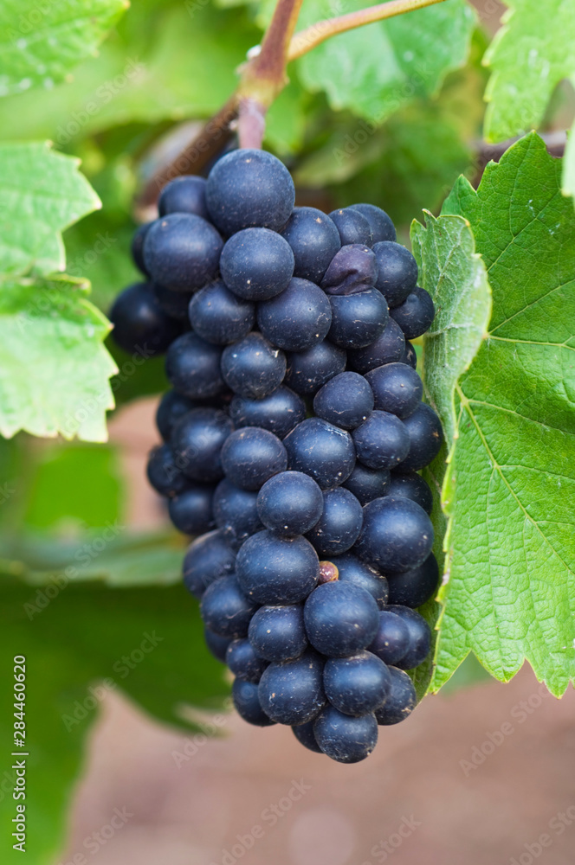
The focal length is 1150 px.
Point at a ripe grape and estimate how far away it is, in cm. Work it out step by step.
Position in the image: (249, 192)
Edges: (206, 195), (293, 189)
Size in the image = √((293 - 206)² + (195 - 189)²) = 87 px
Real size ≈ 1.6 cm
Depth = focal length · real size / size in the image = 1150 · 1.6 / 87 = 21.1 cm
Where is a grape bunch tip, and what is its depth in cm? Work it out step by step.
Position in the image: (292, 444)
Edges: (240, 150), (348, 759)
Size in the image = √((348 - 240)² + (759 - 150)²) = 619 px
Real size ≈ 11.3 cm
Depth = focal length · real size / size in the image = 1150 · 11.3 / 619 = 21.0 cm
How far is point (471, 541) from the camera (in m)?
0.222
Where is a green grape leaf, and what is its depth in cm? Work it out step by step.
Position in the image: (446, 358)
Edges: (422, 694), (453, 216)
Size in the image = √((453 - 422)² + (694 - 216)²) = 479 px
Real size ≈ 8.8 cm
Depth = focal length · real size / size in the image = 1150 · 8.8 / 479 = 21.1 cm
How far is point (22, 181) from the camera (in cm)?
23.0
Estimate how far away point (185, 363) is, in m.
0.225
